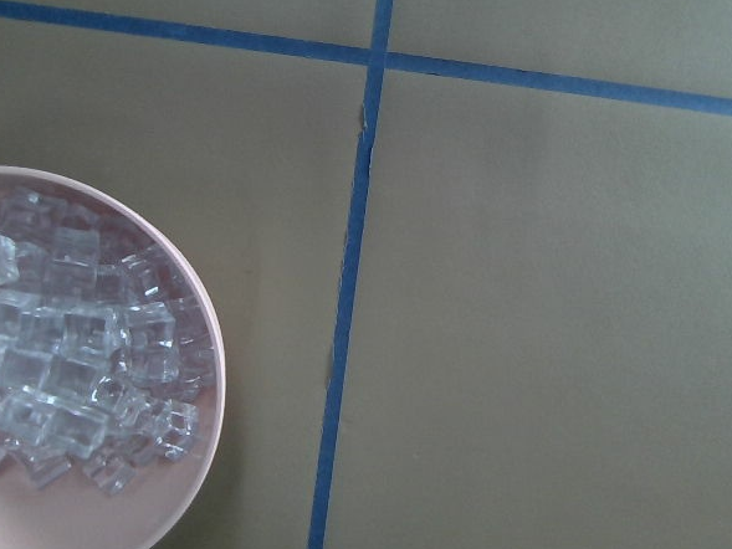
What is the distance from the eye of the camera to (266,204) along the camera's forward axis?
354mm

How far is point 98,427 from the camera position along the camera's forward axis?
30.5 centimetres

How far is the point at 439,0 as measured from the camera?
0.346m

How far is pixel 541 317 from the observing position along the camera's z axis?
1.201 feet

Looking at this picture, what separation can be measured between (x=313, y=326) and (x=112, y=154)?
16.2cm

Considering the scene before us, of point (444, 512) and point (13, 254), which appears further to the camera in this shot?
point (444, 512)

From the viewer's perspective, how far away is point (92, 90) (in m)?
0.345

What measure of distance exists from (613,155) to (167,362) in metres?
0.292

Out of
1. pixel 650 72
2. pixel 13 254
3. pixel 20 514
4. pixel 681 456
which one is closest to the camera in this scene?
pixel 13 254

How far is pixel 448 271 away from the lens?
361 mm

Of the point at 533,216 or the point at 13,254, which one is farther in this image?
the point at 533,216

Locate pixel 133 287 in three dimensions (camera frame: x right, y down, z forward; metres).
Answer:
(-0.121, 0.007, 0.300)

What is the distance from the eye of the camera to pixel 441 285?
0.362 meters

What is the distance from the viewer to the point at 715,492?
38.1cm

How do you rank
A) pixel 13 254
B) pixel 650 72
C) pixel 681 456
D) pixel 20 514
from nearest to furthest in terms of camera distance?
pixel 13 254, pixel 20 514, pixel 650 72, pixel 681 456

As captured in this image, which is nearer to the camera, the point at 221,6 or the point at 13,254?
the point at 13,254

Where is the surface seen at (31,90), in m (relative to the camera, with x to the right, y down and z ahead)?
(-0.202, -0.111, 0.344)

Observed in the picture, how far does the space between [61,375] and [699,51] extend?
415mm

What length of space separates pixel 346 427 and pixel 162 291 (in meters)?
0.146

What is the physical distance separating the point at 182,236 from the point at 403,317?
0.480ft

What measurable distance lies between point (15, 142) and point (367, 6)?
0.229 metres

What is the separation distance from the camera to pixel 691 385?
0.374m

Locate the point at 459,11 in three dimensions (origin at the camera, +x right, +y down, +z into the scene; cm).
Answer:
(5.7, -16.0, 34.7)
